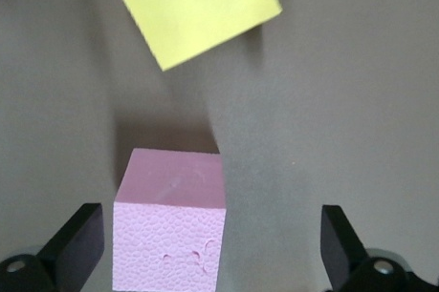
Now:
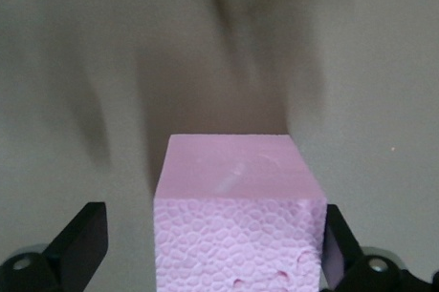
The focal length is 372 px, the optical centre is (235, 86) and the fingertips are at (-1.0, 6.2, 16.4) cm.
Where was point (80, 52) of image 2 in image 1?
[70, 96]
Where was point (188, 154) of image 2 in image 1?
[143, 167]
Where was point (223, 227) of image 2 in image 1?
[158, 222]
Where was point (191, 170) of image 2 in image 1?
[142, 181]
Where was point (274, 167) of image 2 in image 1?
[200, 182]
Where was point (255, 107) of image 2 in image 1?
[194, 132]
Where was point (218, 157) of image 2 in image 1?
[163, 171]
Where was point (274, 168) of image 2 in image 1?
[200, 183]
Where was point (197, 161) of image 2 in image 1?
[148, 174]
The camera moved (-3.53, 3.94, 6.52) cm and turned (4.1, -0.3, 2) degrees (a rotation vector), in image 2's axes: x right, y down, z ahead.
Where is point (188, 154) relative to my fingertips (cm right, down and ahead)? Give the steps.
In image 1: (143, 167)
Lens distortion: small
With the camera's turn undone = (143, 167) rotated by (-4.1, 0.3, -2) degrees = (147, 198)
Disparity in y = 198 − 154 = 44 px
Pixels from centre = 198 − 86 = 112 px
Depth = (focal length × move down − pixels from centre × move ahead) / disparity = (372 × 3.94 − 112 × 6.52) / 44 = (1465.68 − 730.24) / 44 = 735.44 / 44 = 16.7 cm
Right of the camera = (x − centre x) × depth / focal length = (188 − 235) × 16.7 / 372 = -2.1 cm
Down from the camera = (y − centre y) × depth / focal length = (154 − 86) × 16.7 / 372 = 3.1 cm
Offset = (right, down, depth) − fingertips = (-2.1, 3.1, 16.7) − (-1.0, 6.2, 16.4) = (-1.1, -3.1, 0.3) cm
Between the fingers? no
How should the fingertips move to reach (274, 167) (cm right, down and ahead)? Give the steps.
In image 1: (200, 182)
Lens distortion: small
With the camera's turn undone = (200, 182) rotated by (-4.1, 0.3, -2) degrees = (205, 212)
Disparity in x = 205 − 274 = -69 px
Pixels from centre = 205 − 235 = -30 px
Depth = (focal length × move right − pixels from centre × move ahead) / disparity = (372 × (-3.53) − (-30) × 6.52) / (-69) = (-1313.16 − (-195.6)) / (-69) = -1117.56 / (-69) = 16.2 cm
Right of the camera = (x − centre x) × depth / focal length = (274 − 235) × 16.2 / 372 = 1.7 cm
Down from the camera = (y − centre y) × depth / focal length = (167 − 86) × 16.2 / 372 = 3.5 cm
Offset = (right, down, depth) − fingertips = (1.7, 3.5, 16.2) − (-1.0, 6.2, 16.4) = (2.7, -2.7, -0.2) cm
Between the fingers? no
